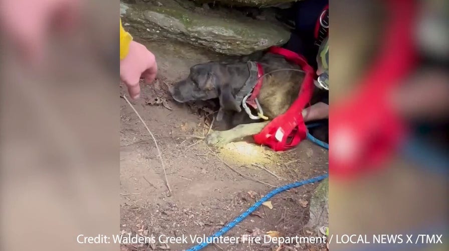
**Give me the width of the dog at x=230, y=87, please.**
roughly 0.26 meters

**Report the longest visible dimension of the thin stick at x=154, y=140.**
roughly 0.35 meters

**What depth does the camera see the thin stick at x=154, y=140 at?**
roughly 1.74 meters

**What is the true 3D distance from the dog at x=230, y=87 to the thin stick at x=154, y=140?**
roughly 0.33 meters

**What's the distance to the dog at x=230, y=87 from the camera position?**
roughly 1.86 meters

